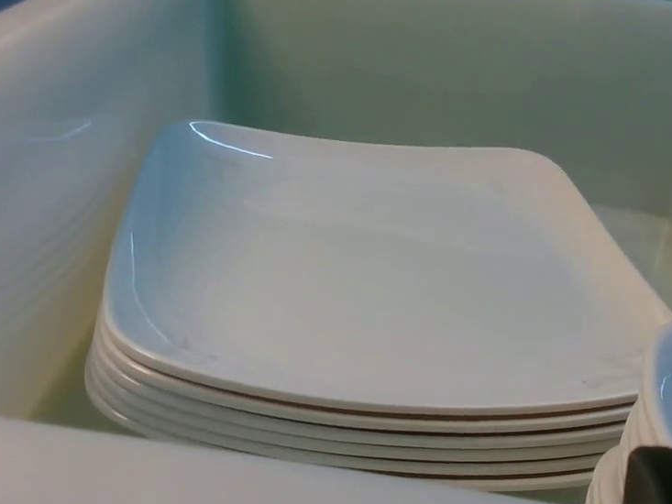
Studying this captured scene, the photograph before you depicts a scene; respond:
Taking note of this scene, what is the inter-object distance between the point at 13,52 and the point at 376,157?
8.59 inches

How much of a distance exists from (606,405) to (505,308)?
77mm

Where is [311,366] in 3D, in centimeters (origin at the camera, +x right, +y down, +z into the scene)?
(-1.0, 4.5, 32.6)

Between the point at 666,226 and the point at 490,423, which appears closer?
the point at 490,423

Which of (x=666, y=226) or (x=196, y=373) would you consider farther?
(x=666, y=226)

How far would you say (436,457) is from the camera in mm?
295

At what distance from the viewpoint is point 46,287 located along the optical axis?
346 mm

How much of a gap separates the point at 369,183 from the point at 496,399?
0.625 feet

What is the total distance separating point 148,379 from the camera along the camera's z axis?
11.67 inches

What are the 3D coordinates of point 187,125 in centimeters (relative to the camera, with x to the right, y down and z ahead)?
(-8.4, -7.2, 48.2)

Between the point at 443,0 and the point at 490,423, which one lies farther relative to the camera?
the point at 443,0

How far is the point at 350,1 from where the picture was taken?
0.504 meters

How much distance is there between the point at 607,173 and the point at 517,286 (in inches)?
7.56

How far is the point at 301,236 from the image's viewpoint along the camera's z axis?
41.3 centimetres

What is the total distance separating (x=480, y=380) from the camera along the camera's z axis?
31.9 centimetres

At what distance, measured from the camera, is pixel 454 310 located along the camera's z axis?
36.4 centimetres

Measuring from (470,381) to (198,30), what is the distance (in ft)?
0.932

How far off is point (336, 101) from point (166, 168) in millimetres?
141

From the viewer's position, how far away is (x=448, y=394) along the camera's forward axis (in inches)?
12.19

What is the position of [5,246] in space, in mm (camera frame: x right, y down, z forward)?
(-122, -2, 316)

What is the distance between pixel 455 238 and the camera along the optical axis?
41.9 cm
